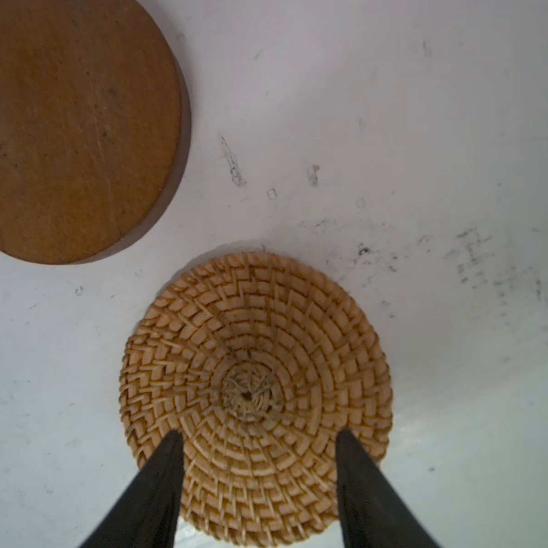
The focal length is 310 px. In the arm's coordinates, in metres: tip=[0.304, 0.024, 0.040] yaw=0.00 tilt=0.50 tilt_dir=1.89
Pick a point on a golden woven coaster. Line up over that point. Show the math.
Golden woven coaster: pixel (256, 368)
Spot straight below the gripper: (268, 407)
Offset right in the picture ≈ -0.004 m
Offset up in the picture ≈ 0.014 m
Picture right, in the arm's axes = (cos(yaw), sin(yaw)) = (cos(0.00), sin(0.00)) = (1.000, 0.000)
Picture up, in the arm's axes = (-sin(yaw), cos(yaw)) = (0.000, 1.000)
Move = offset right × picture right + offset up × picture up = -0.004 × (1.000, 0.000) + 0.014 × (0.000, 1.000) = (-0.004, 0.014) m
Target = tip + move = (0.304, 0.024) + (-0.004, 0.014) = (0.300, 0.038) m
Length of the move = √((-0.004)² + 0.014²) = 0.015 m
Lined up to begin with (within 0.02 m)? 0.015 < 0.02, so yes
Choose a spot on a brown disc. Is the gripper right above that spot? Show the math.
Brown disc: pixel (58, 99)
Spot straight below the gripper: (268, 407)
Offset right in the picture ≈ -0.083 m
Offset up in the picture ≈ 0.115 m
Picture right, in the arm's axes = (cos(yaw), sin(yaw)) = (cos(0.00), sin(0.00)) = (1.000, 0.000)
Picture up, in the arm's axes = (-sin(yaw), cos(yaw)) = (0.000, 1.000)
Move = offset right × picture right + offset up × picture up = -0.083 × (1.000, 0.000) + 0.115 × (0.000, 1.000) = (-0.083, 0.115) m
Target = tip + move = (0.304, 0.024) + (-0.083, 0.115) = (0.221, 0.139) m
Length of the move = √((-0.083)² + 0.115²) = 0.142 m
Lined up (within 0.02 m)? 0.142 ≥ 0.02, so no
